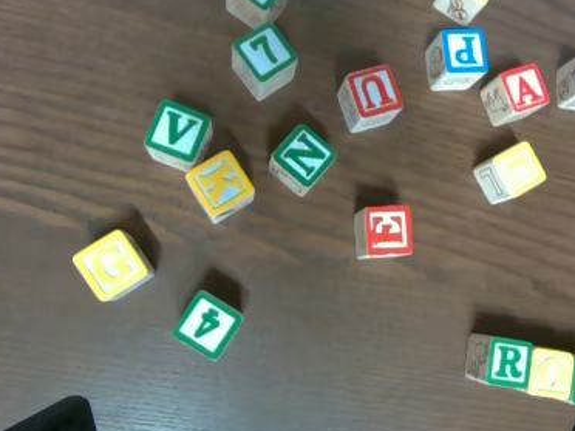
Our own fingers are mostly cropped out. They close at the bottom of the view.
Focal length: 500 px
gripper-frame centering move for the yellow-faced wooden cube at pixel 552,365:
right 6 inches and down 5 inches
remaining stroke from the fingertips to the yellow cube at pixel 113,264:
7 inches
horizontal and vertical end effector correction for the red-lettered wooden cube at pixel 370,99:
right 1 inch and up 1 inch
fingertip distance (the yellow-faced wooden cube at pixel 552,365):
11 inches
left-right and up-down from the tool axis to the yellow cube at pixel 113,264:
left 5 inches and down 2 inches
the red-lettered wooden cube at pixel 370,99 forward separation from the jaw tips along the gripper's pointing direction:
10 inches
